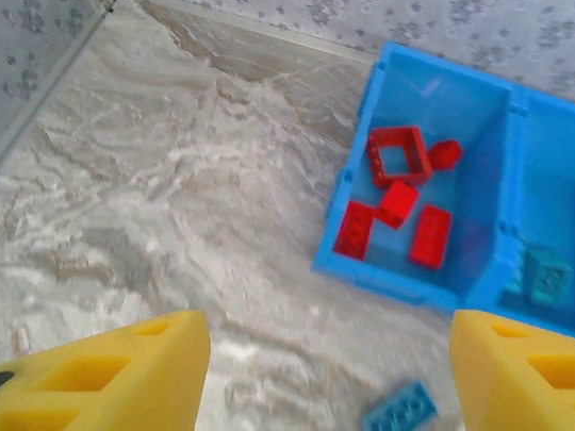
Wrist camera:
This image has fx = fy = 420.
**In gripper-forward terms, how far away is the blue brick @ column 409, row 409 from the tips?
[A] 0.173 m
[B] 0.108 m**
A

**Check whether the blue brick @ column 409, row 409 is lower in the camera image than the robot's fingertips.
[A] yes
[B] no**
A

